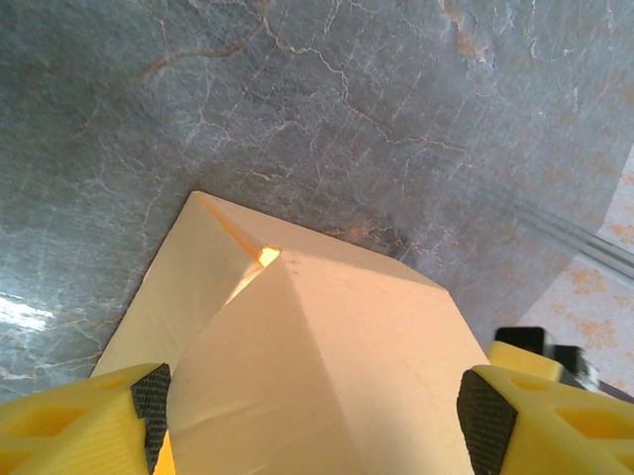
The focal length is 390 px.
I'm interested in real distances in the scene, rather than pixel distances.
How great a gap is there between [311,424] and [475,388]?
3.7 cm

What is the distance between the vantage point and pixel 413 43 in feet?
0.505

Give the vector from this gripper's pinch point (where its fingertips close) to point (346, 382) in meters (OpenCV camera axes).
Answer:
(0.007, 0.000, 0.001)

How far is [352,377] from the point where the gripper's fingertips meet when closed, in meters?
0.010

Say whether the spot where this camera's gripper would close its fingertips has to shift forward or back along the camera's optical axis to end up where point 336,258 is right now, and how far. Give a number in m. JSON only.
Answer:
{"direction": "forward", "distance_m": 0.042}

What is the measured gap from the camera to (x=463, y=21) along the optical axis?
165 mm

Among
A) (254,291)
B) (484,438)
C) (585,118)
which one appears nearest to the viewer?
(484,438)

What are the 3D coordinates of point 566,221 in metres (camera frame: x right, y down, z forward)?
(0.311, -0.021, 0.472)

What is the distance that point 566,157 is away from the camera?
34.6 centimetres

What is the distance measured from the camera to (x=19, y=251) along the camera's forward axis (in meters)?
0.105

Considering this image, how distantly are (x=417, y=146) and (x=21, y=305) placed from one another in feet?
0.566

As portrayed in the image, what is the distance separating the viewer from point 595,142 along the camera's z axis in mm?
378

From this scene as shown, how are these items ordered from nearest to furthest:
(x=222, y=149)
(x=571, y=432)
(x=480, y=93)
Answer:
1. (x=571, y=432)
2. (x=222, y=149)
3. (x=480, y=93)

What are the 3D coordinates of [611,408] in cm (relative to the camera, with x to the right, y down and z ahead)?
(5.3, 3.0, 6.8)

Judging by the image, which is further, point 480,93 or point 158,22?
point 480,93

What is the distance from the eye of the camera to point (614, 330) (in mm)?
637

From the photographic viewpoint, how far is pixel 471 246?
31.7 cm

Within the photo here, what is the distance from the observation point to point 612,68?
30.0 cm

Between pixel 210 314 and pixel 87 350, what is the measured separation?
0.196 feet

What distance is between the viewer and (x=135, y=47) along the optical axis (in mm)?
96

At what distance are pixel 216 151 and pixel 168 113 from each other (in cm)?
2.0

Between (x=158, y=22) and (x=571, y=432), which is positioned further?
(x=158, y=22)

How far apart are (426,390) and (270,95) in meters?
0.107

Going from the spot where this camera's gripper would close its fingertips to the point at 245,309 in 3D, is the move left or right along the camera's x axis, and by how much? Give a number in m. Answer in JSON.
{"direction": "left", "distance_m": 0.019}

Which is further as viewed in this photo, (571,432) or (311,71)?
(311,71)

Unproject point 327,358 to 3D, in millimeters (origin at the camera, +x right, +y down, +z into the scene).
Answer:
(4, 29, 95)

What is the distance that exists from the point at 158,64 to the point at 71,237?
0.054m
